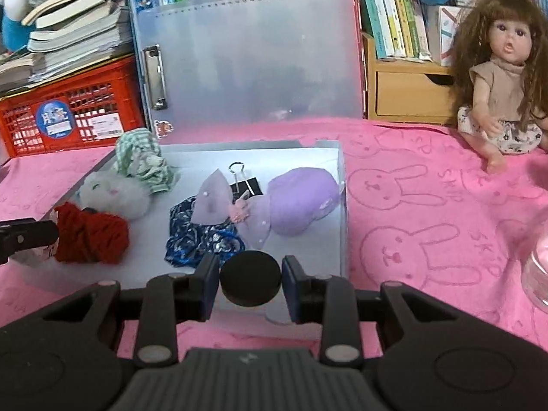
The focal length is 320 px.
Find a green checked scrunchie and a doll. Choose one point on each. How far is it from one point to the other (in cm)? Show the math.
Green checked scrunchie: pixel (139, 153), depth ~ 36.5 cm
Doll: pixel (508, 71), depth ~ 31.2 cm
Offset across the image ~ 49.8 cm
Depth offset = 36.5 - 31.2 = 5.3 cm
Total distance = sqrt(offset across the image**2 + depth offset**2) = sqrt(49.8**2 + 5.3**2) = 50.1 cm
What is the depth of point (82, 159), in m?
0.50
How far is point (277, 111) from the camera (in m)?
0.47
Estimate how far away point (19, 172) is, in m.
0.51
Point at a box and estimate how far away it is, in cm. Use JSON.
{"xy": [443, 19], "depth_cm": 37.4}
